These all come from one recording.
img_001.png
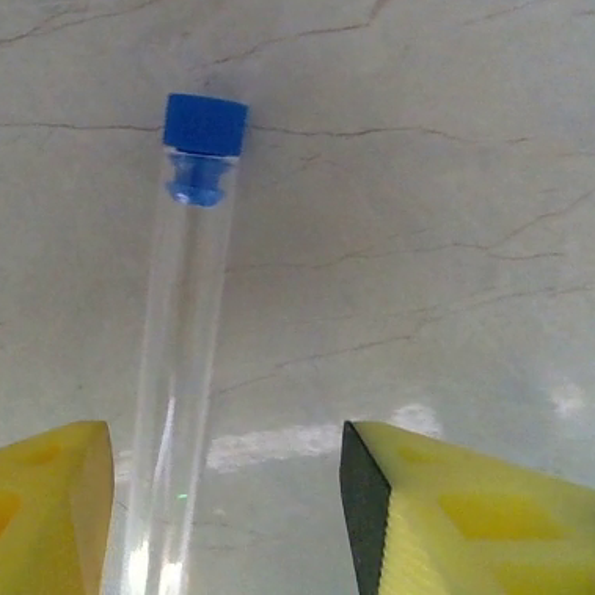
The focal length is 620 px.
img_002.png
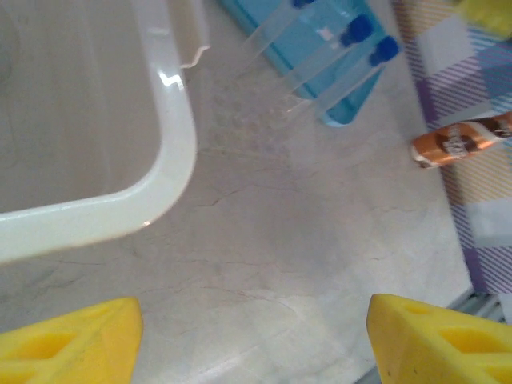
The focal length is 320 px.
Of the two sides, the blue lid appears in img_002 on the right.
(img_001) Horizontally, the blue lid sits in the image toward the left.
